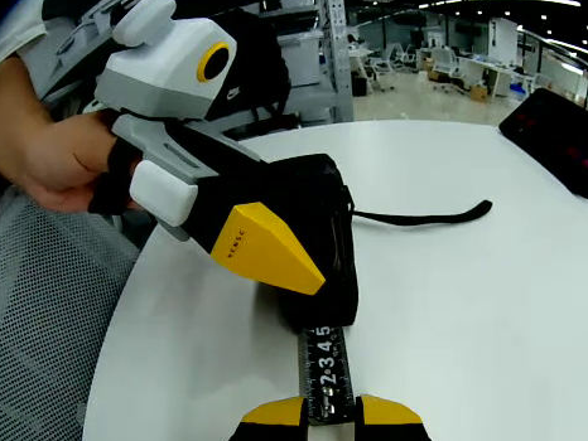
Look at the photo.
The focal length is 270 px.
farther from camera: the surface at (480,270) or the surface at (255,208)?
Options: the surface at (255,208) | the surface at (480,270)
the surface at (480,270)
am i right that the surface at (237,240) is further from camera than the black tape measure case @ (311,233)
Options: No | Yes
No
Between the surface at (298,241) and the surface at (403,130), how much farther out is the latter?
Options: 28 centimeters | 5 centimeters | 9 centimeters | 16 centimeters
28 centimeters
what depth is the surface at (123,379) at
Options: 69 centimeters | 15 centimeters | 32 centimeters | 149 centimeters
15 centimeters
Measure the straight-line distance from the surface at (255,208) to the black tape measure case @ (311,233). No need to be exact.
3 centimeters.
Where along the depth axis is the surface at (443,423), counting from the camera?
Options: 19 centimeters | 9 centimeters | 39 centimeters
9 centimeters
How distant is the surface at (237,240) from the surface at (123,379)?
Options: 8 centimeters | 33 centimeters | 67 centimeters | 16 centimeters
16 centimeters
Estimate, in the real 3D scene, the distance from the surface at (403,130) to the surface at (443,423).
Options: 41 centimeters | 92 centimeters | 61 centimeters | 139 centimeters
41 centimeters
